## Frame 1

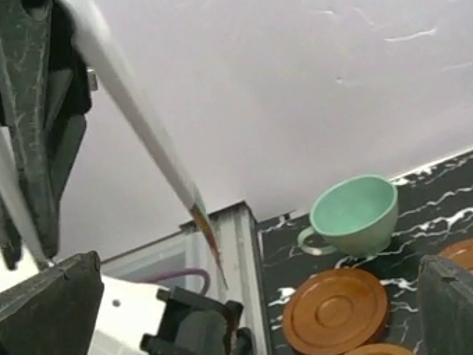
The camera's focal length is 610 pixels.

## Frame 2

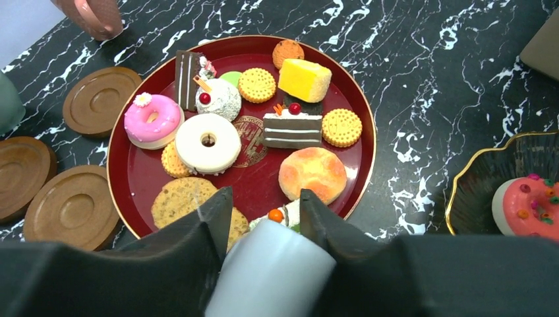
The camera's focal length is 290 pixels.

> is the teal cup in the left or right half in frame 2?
left
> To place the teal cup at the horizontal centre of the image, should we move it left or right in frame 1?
left
